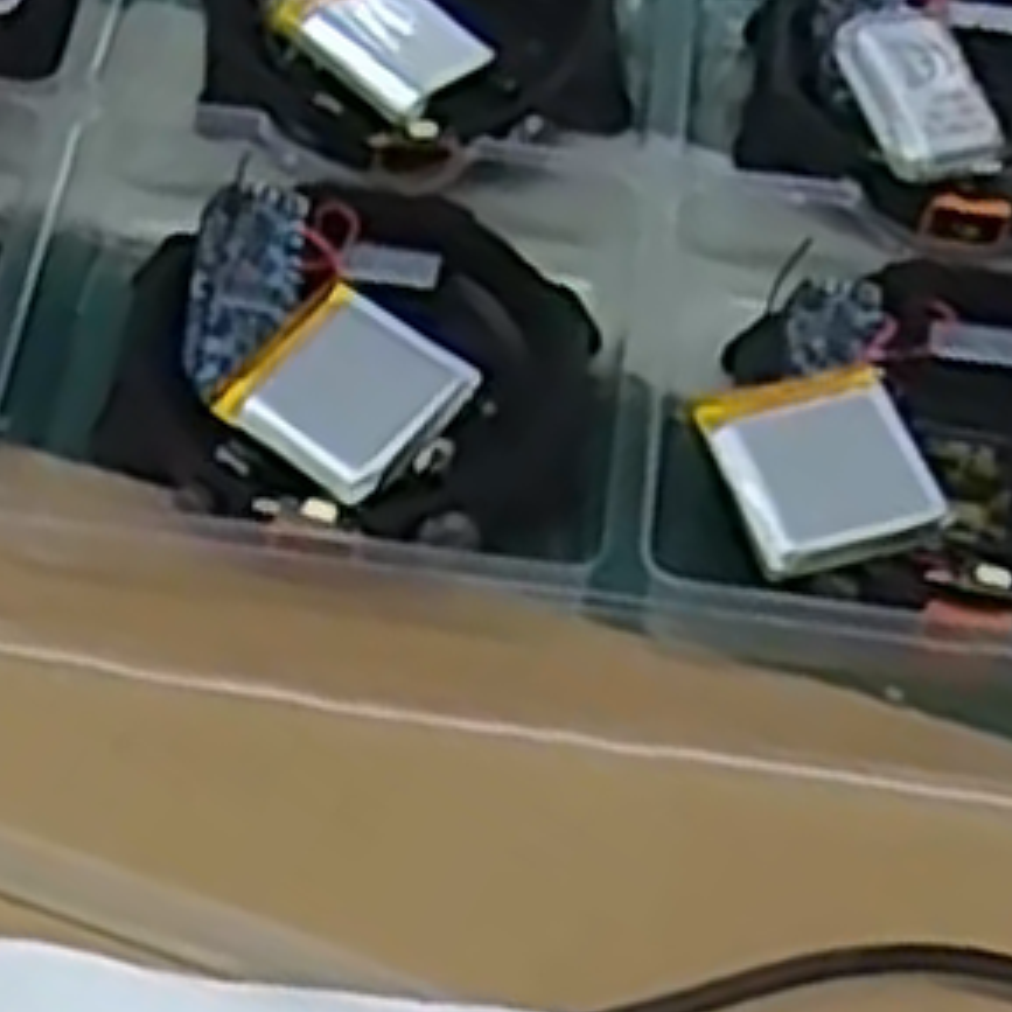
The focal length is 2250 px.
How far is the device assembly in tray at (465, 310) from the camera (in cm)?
25.4
